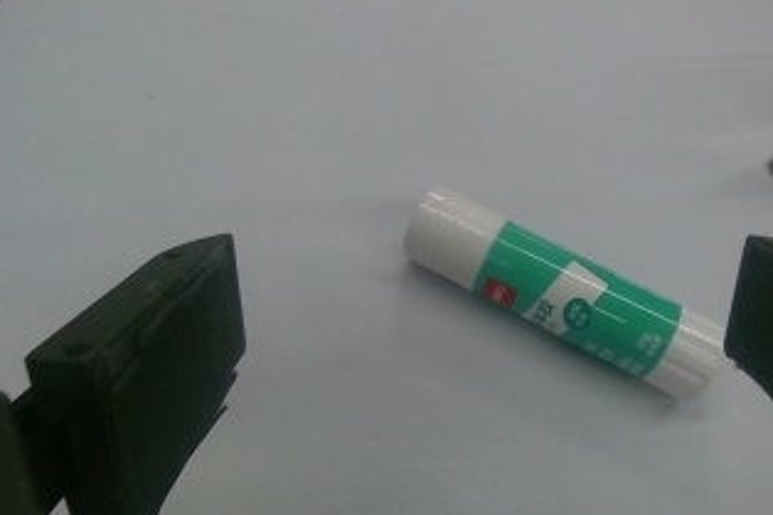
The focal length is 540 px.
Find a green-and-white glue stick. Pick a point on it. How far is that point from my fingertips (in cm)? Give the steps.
Where the fingertips would meet: pixel (473, 284), depth: about 11.4 cm
Green-and-white glue stick: pixel (633, 328), depth: about 15.0 cm
Ahead = object depth - fingertip depth = 15.0 - 11.4 = 3.6 cm
Right of the fingertips: about 4.8 cm
Down from the fingertips: about 1.5 cm
Distance = sqrt(ahead^2 + right^2 + down^2) = sqrt(3.6^2 + 4.8^2 + 1.5^2) = 6.2 cm
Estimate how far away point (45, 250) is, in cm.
17.4
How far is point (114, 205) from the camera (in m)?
0.187
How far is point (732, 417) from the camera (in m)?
0.161
